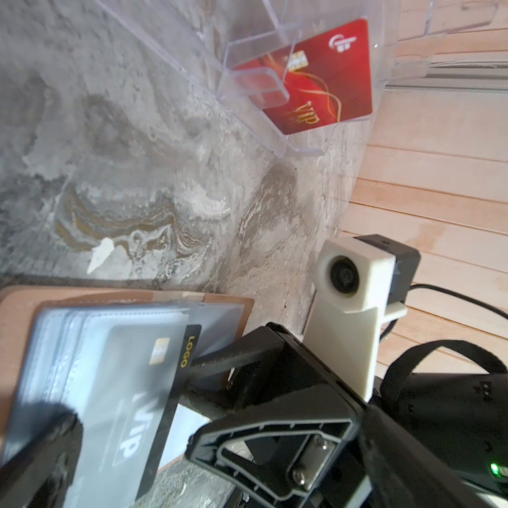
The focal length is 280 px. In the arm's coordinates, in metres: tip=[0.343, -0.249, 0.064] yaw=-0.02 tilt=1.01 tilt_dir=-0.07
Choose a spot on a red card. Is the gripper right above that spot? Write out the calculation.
Red card: at (326, 81)
Where the gripper would land: (127, 371)
Offset right in the picture ≈ 0.111 m
Offset up in the picture ≈ 0.095 m
Picture right, in the arm's axes = (cos(yaw), sin(yaw)) = (cos(-0.02), sin(-0.02)) = (1.000, -0.020)
Picture up, in the arm's axes = (-sin(yaw), cos(yaw)) = (0.020, 1.000)
Move = offset right × picture right + offset up × picture up = 0.111 × (1.000, -0.020) + 0.095 × (0.020, 1.000) = (0.113, 0.093) m
New position = tip + move = (0.343, -0.249) + (0.113, 0.093) = (0.456, -0.156) m
Distance to move = √(0.113² + 0.093²) = 0.146 m
Lined up (within 0.02 m)? 0.146 ≥ 0.02, so no
